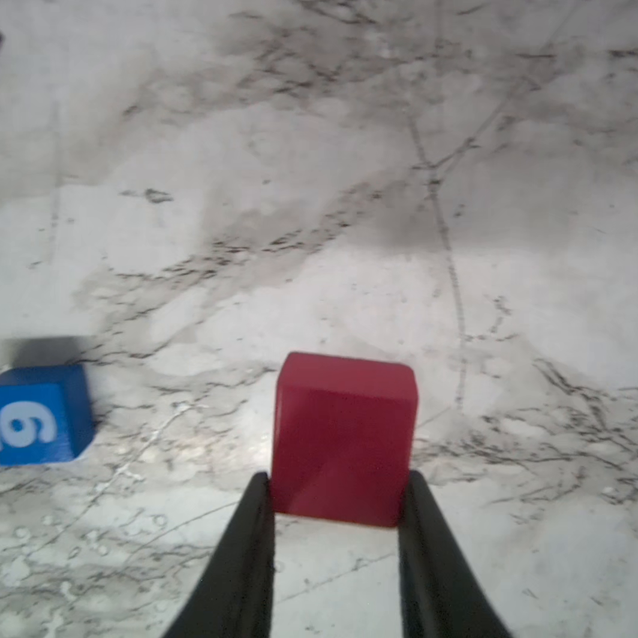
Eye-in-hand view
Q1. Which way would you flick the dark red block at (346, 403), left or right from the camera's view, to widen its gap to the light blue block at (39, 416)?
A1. right

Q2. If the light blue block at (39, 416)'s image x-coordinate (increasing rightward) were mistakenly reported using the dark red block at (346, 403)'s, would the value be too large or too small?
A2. too large

